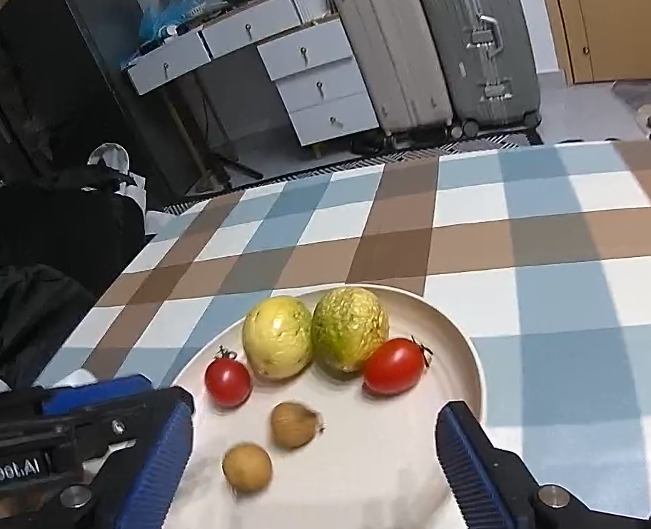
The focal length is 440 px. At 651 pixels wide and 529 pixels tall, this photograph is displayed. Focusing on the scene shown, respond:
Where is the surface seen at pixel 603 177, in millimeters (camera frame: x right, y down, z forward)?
(255, -85, 340)

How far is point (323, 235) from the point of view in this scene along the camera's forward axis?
0.419 metres

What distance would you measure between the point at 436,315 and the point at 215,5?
192.9 cm

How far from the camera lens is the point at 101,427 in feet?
0.471

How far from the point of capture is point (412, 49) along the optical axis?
144.4cm

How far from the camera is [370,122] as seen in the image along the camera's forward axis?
5.538ft

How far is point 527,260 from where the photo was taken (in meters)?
0.294

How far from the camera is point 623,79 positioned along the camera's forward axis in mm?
1667

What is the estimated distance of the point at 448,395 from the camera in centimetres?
22.2

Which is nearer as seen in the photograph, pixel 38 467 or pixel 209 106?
pixel 38 467

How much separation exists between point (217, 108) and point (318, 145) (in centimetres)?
66.0

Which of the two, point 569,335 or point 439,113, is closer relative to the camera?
point 569,335

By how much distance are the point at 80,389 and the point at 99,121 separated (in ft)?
6.857

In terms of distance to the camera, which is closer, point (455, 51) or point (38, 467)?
point (38, 467)

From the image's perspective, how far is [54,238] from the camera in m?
0.665

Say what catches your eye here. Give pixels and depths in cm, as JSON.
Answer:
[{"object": "yellow guava", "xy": [278, 336], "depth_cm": 25.4}, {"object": "green guava", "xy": [351, 329], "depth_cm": 23.8}]

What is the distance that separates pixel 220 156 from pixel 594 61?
201.2 centimetres

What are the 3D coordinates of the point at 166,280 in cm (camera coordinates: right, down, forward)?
(-17.5, 1.6, 46.2)
